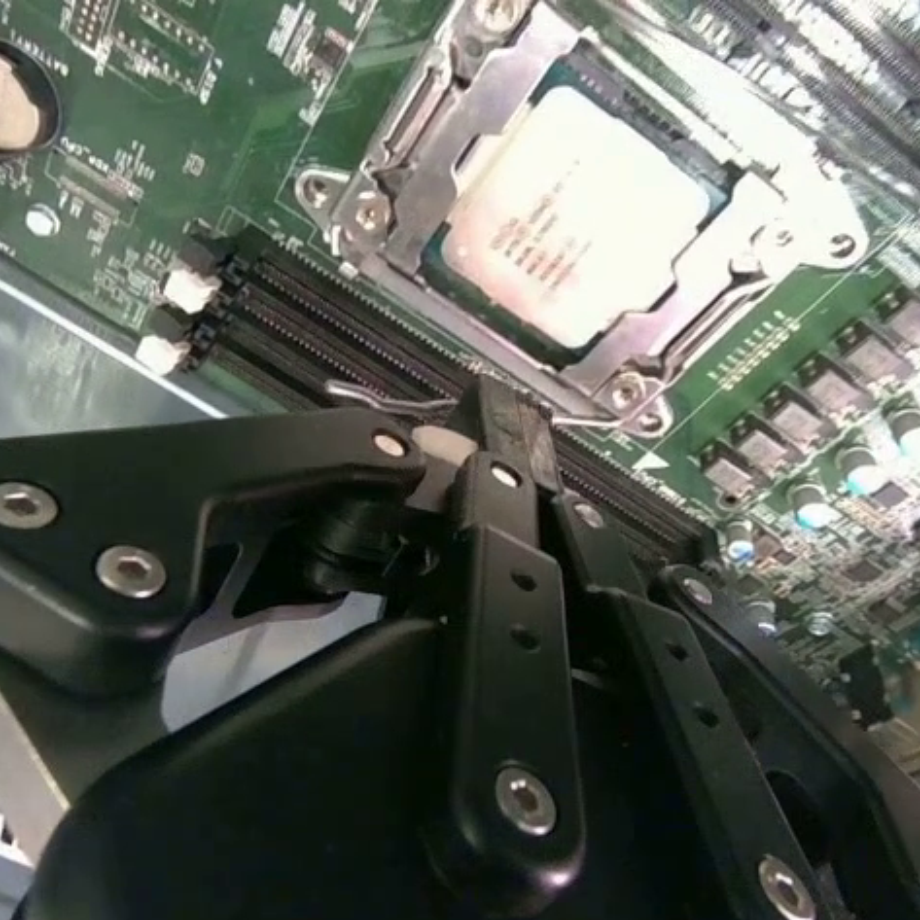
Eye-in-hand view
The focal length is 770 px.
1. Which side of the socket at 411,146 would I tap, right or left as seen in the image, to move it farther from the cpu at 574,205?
Right.
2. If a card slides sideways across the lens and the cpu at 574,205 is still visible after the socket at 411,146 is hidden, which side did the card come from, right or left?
Left.
